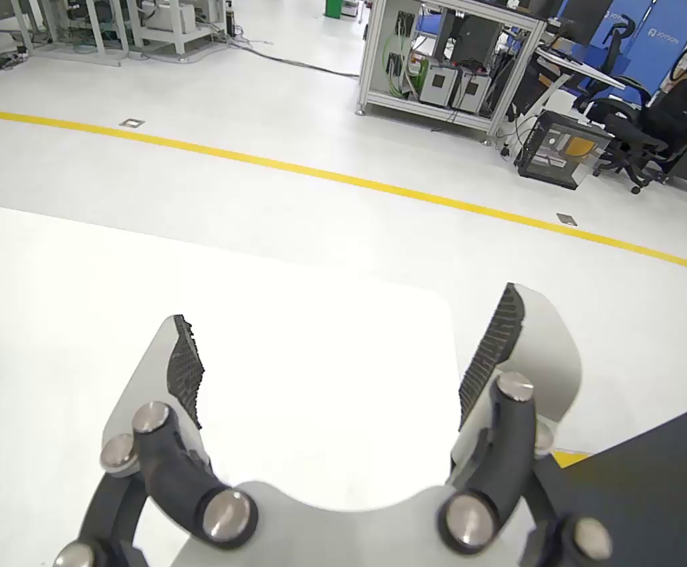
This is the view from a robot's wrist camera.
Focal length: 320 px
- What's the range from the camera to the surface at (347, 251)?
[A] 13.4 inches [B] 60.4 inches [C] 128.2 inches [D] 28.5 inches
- B
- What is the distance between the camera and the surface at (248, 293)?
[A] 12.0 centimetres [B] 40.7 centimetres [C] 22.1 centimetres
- B
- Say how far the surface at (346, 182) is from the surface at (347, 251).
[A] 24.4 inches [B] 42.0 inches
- A
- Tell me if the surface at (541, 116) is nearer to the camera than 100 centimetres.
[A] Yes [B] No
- B
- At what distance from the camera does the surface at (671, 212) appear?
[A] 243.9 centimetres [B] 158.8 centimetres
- A
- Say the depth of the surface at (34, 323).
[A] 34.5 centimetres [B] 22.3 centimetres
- A
